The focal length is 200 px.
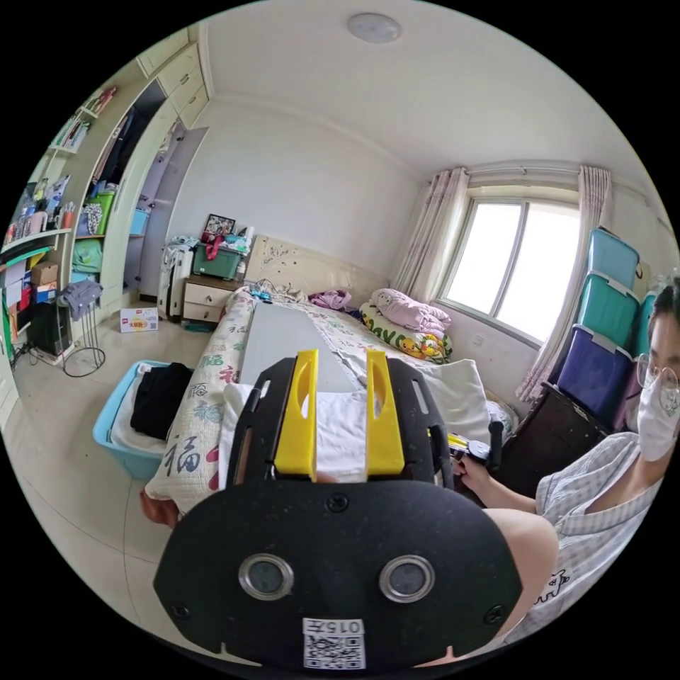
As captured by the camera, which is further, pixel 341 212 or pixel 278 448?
pixel 341 212

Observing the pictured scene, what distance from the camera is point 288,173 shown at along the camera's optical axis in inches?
71.54

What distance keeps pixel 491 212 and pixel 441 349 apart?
185.7 centimetres

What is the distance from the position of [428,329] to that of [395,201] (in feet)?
6.848

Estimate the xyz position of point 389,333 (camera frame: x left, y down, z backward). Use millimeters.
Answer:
(-421, -105, -1814)

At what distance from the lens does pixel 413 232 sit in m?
2.372

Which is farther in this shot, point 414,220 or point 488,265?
point 414,220

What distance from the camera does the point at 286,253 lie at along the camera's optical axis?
221.8cm

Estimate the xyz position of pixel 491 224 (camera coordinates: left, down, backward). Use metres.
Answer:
(-1.745, -1.417, -1.694)

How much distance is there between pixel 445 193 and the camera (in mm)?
1890

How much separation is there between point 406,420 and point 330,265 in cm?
264.3

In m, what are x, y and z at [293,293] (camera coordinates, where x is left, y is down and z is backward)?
(0.551, -0.569, -2.112)

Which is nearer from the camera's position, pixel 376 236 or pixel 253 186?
pixel 253 186

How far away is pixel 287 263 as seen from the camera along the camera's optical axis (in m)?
2.263

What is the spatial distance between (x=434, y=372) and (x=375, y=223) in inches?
98.33

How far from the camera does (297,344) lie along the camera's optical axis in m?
1.083

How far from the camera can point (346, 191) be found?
2.139m

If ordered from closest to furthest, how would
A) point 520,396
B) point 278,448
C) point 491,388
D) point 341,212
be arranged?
point 278,448 < point 520,396 < point 491,388 < point 341,212

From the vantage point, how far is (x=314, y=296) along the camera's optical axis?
7.872 feet

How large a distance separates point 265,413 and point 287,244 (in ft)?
8.332

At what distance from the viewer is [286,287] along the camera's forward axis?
219.1 centimetres

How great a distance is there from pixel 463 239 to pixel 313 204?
1.922m

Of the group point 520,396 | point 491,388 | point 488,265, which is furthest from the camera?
point 488,265
